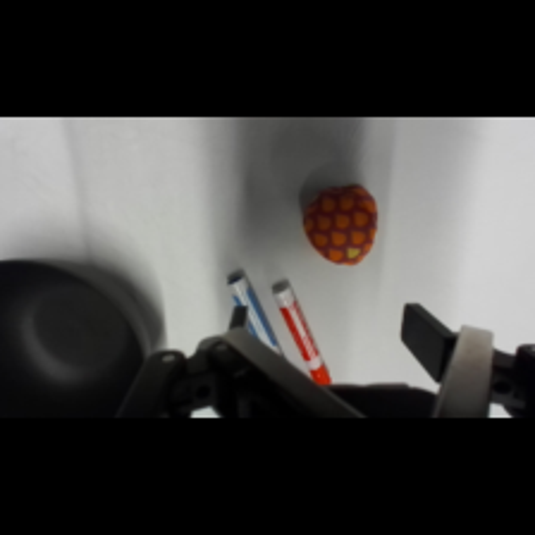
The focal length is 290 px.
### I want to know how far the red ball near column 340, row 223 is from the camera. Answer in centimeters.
Approx. 21.8 cm.

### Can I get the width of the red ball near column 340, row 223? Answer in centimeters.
Approx. 5.3 cm.

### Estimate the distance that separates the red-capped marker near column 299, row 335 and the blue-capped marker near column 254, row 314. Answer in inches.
Approx. 2.0 in.

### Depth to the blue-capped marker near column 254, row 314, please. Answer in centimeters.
Approx. 27.7 cm.

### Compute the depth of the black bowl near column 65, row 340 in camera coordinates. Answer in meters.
Approx. 0.289 m.

